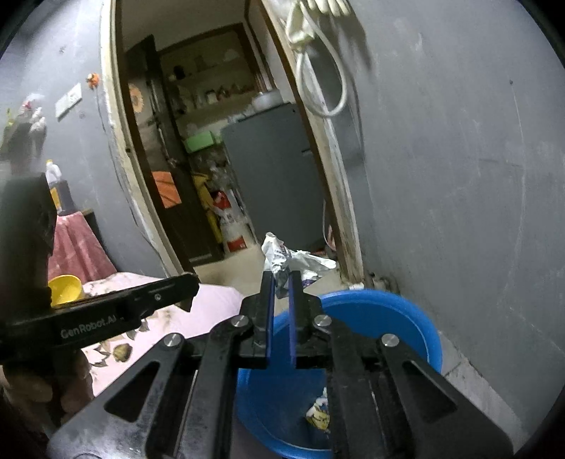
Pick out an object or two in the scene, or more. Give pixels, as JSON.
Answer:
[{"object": "yellow cup", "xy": [65, 287]}]

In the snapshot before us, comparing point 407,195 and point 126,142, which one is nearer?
point 407,195

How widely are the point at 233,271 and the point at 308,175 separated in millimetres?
792

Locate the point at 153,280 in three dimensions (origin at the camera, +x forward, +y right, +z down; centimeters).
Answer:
(40.4, -27.2, 12.2)

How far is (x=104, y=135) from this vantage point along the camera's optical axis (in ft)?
1.845

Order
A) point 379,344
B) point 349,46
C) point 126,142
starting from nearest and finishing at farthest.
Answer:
1. point 379,344
2. point 349,46
3. point 126,142

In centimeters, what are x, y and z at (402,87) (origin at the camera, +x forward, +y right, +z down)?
(39.1, 30.6, -33.9)

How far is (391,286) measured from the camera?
77.3cm

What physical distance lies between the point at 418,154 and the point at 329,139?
0.339 metres

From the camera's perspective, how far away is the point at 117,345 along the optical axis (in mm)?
245

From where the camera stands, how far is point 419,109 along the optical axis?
0.378m

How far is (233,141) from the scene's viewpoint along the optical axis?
3.261ft

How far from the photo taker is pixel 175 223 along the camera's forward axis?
1.491m

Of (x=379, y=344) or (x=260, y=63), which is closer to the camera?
(x=379, y=344)

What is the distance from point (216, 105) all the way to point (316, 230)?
146.2cm

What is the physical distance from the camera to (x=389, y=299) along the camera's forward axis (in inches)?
11.00

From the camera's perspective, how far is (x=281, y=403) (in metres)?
0.284

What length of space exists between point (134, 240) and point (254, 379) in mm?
694
